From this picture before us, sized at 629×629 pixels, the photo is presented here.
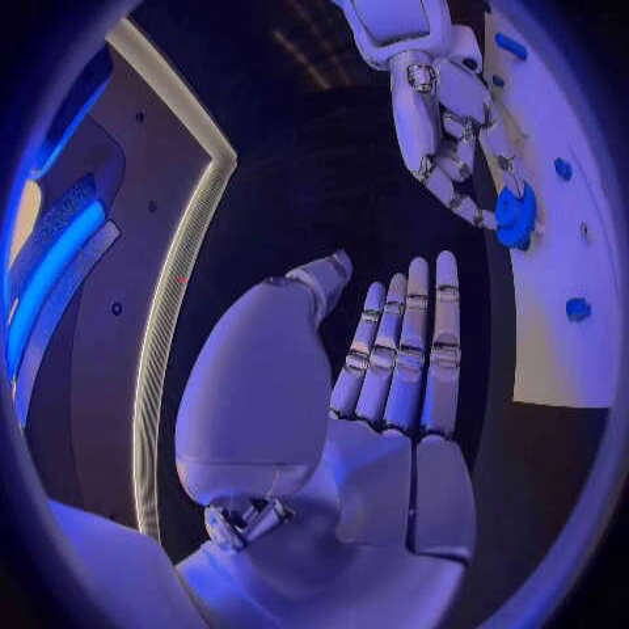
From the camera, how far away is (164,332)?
3.139 ft

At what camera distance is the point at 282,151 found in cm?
110.7

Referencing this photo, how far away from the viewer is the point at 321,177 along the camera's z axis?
864mm

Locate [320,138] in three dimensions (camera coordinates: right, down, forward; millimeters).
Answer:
(17, -951, 982)

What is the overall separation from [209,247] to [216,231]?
0.110 meters

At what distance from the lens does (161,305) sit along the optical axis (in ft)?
3.090

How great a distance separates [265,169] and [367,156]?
749 mm

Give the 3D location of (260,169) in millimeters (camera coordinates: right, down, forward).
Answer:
(-442, -881, 1149)

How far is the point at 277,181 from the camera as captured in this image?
1008mm

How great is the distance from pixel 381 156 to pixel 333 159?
0.278 metres

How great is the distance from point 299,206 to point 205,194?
37.44 inches

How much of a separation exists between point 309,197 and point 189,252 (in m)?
0.960

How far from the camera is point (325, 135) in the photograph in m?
0.969

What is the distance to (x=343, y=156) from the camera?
850mm

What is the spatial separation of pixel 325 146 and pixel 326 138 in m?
0.081

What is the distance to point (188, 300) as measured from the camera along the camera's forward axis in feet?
3.429

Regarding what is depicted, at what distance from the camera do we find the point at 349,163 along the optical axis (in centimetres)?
82.0

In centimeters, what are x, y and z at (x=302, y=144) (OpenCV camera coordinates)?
(-11.2, -95.1, 103.5)
